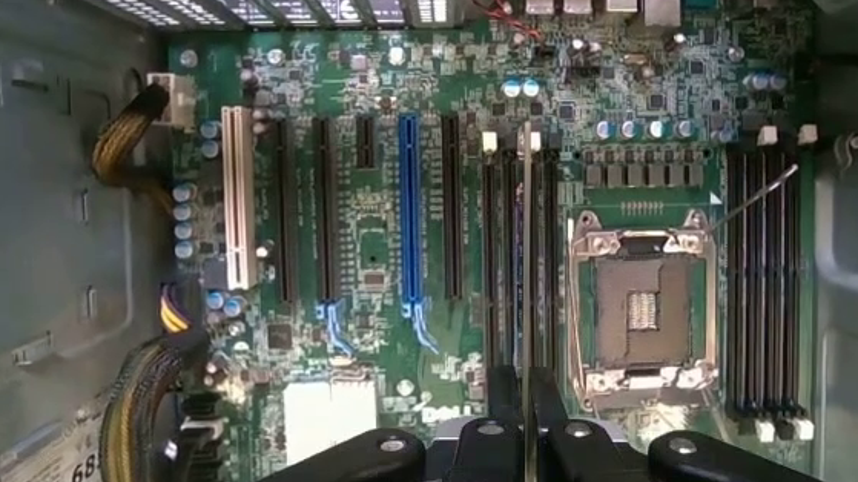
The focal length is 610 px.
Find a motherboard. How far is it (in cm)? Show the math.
Location: (409, 206)
Endpoints: (176, 243), (811, 222)
Apparent span = √((811 - 176)² + (243 - 222)²) = 635 px
Real span ≈ 31.7 cm
Depth = focal length · real span / apparent span = 610 · 31.7 / 635 = 30.5 cm
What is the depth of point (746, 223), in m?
0.307
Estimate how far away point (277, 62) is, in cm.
29.2
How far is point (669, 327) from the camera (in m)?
0.307
